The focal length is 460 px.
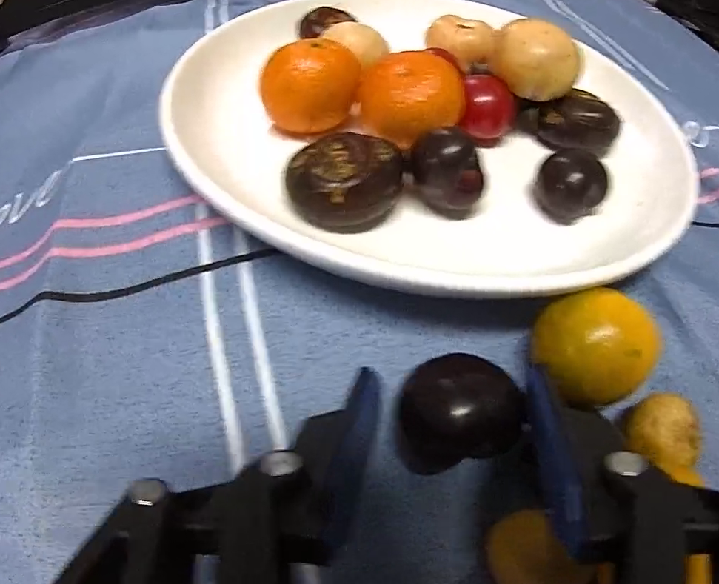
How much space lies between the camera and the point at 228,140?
186 mm

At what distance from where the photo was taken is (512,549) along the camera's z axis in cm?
9.4

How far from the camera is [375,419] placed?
113mm

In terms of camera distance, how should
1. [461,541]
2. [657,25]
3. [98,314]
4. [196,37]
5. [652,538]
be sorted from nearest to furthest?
[652,538]
[461,541]
[98,314]
[196,37]
[657,25]

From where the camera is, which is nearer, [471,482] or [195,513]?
[195,513]

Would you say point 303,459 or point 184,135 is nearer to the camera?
point 303,459

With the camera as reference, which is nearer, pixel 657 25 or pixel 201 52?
pixel 201 52

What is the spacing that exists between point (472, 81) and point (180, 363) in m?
0.169

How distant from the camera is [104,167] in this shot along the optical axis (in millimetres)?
173

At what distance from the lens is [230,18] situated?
0.985ft

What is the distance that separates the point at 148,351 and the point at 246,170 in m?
0.083

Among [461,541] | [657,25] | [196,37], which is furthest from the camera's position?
[657,25]

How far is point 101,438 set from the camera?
11.5 cm

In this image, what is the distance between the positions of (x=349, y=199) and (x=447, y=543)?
0.356 ft

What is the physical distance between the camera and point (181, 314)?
0.141 metres

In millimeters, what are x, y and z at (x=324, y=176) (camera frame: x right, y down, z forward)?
(-12, -38, 147)

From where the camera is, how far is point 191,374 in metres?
0.130

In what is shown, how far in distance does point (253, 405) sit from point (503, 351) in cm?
7.9

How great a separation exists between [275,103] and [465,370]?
13.4 centimetres

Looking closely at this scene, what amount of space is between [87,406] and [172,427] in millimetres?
30

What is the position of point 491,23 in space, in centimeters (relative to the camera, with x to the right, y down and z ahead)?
(8.2, -18.0, 25.7)

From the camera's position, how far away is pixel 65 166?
0.177 m

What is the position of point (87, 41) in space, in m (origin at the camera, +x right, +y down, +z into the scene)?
(-0.235, -0.192, 0.281)
